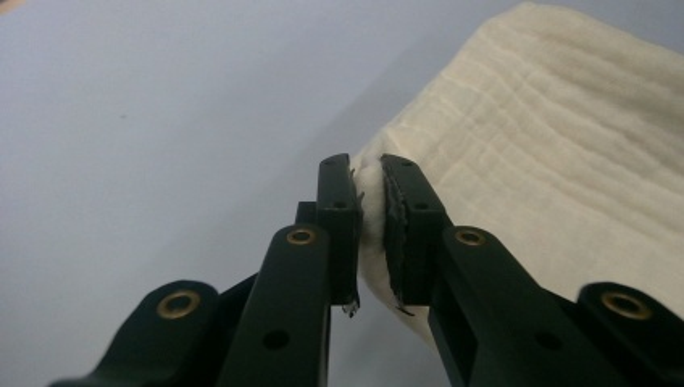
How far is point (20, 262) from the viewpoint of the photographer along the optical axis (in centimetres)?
17.2

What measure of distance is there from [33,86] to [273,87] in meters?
0.15

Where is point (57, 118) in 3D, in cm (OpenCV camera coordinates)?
(-16.7, -4.4, 20.5)

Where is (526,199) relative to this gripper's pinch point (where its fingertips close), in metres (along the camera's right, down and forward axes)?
(0.076, -0.004, 0.049)

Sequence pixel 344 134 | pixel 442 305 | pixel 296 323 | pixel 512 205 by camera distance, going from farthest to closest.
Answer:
pixel 344 134
pixel 512 205
pixel 442 305
pixel 296 323

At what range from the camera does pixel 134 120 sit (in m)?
0.20

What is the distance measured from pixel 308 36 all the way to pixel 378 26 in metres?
0.05

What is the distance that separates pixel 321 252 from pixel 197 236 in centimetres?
12.7

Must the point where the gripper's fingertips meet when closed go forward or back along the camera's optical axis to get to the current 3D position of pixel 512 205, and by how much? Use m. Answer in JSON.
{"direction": "forward", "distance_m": 0.048}

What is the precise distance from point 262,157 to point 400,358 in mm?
125

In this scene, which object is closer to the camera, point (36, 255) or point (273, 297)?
point (273, 297)

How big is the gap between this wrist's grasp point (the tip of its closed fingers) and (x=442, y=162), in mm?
65

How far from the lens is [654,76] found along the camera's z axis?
0.595 ft

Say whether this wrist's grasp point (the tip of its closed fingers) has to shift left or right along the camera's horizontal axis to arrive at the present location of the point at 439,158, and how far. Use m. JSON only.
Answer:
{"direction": "right", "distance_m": 0.035}

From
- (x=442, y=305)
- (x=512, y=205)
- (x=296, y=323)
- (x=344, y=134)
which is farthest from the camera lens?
(x=344, y=134)

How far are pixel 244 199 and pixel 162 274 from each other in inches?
2.13

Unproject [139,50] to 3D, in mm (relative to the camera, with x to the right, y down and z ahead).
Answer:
(-131, -93, 226)

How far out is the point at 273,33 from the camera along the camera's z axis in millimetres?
234

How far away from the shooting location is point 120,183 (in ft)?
0.62

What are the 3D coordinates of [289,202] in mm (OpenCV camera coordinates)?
(-27, 5, 186)

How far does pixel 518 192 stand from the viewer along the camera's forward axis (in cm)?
16.3

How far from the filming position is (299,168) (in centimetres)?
19.4

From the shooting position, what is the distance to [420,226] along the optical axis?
0.272 ft

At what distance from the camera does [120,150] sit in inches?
7.76

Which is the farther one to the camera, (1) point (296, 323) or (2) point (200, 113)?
(2) point (200, 113)

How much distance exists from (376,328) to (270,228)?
72mm

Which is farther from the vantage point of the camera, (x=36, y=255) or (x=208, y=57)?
(x=208, y=57)
